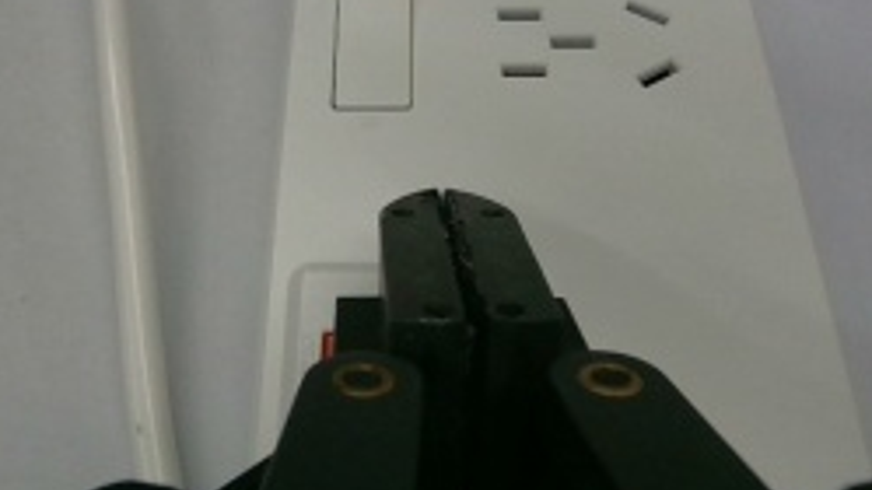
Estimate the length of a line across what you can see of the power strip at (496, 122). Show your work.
Physical span ≈ 8.3 cm
Opposite edges: (289, 105), (784, 146)
Span in pixels = √((784 − 289)² + (146 − 105)²) = 497 px
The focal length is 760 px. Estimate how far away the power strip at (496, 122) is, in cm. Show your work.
Depth = focal length × physical span / span in pixels = 760 × 8.3 / 497 = 12.7 cm
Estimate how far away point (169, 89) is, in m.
0.163
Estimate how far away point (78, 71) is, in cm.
16.6
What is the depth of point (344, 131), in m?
0.128
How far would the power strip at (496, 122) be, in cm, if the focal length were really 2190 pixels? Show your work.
Depth = focal length × physical span / span in pixels = 2190 × 8.3 / 497 = 36.6 cm
